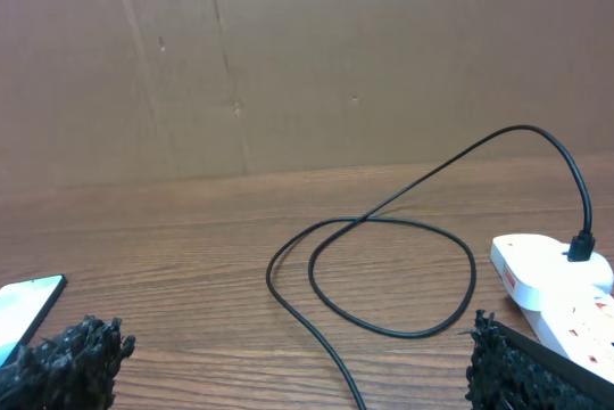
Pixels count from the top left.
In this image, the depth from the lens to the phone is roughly 14.7 in.
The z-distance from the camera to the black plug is 10.8 in.
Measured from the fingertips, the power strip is 10.4 in away.
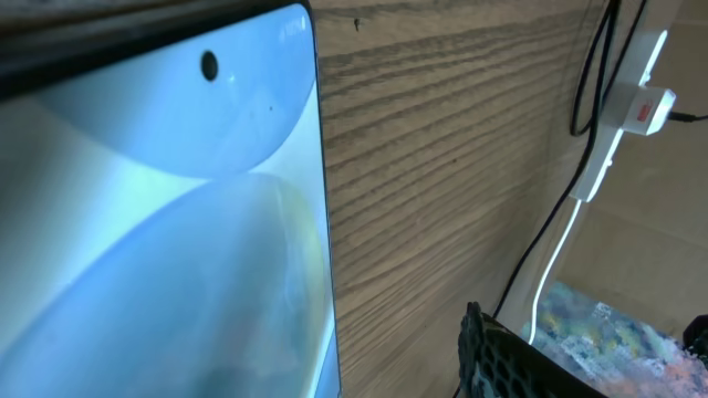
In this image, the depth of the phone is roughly 2.7 in.
